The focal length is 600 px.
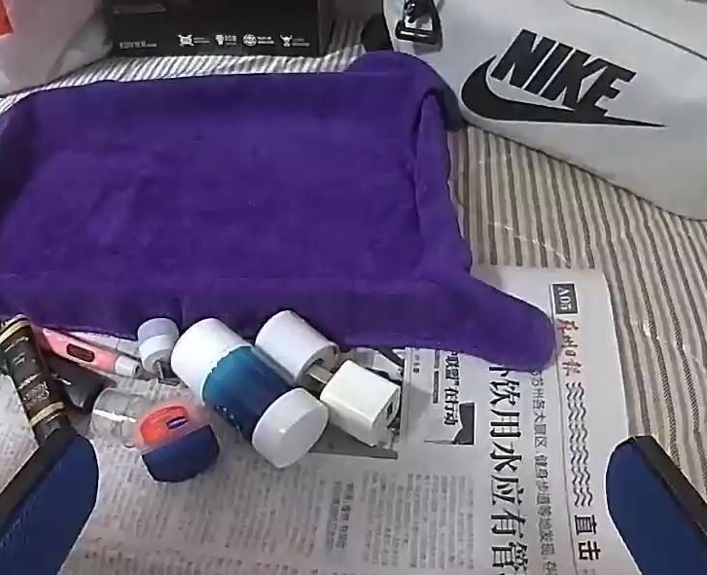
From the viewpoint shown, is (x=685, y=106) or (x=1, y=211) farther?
(x=1, y=211)

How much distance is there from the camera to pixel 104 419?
0.286 meters

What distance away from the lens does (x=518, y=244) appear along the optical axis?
0.362 m

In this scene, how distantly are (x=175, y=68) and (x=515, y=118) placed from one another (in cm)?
31.6

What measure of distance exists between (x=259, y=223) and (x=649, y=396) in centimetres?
25.2

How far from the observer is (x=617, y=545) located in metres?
0.235

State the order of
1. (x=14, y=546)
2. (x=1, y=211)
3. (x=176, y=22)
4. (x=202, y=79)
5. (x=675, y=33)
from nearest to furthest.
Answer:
(x=14, y=546) < (x=675, y=33) < (x=1, y=211) < (x=202, y=79) < (x=176, y=22)

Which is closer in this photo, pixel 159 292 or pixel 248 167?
pixel 159 292

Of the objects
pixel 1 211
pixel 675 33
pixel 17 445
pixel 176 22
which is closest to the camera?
pixel 17 445

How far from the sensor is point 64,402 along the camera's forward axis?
0.290 meters

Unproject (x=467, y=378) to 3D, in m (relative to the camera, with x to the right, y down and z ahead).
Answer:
(0.058, 0.047, 0.300)

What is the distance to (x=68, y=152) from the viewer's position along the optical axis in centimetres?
42.7

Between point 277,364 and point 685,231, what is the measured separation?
29.1 cm

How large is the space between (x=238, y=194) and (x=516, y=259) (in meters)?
0.184

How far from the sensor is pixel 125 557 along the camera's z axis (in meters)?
0.237

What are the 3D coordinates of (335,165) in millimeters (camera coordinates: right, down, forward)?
(-13, -83, 404)

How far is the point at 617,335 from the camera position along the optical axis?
0.315 m

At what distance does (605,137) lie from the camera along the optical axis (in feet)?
1.205

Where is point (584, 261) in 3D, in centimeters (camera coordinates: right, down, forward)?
(14.4, -1.6, 35.3)

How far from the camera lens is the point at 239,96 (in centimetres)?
43.0

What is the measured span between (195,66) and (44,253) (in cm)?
24.7

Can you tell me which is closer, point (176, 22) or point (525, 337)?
point (525, 337)

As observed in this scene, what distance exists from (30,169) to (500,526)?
40.7cm
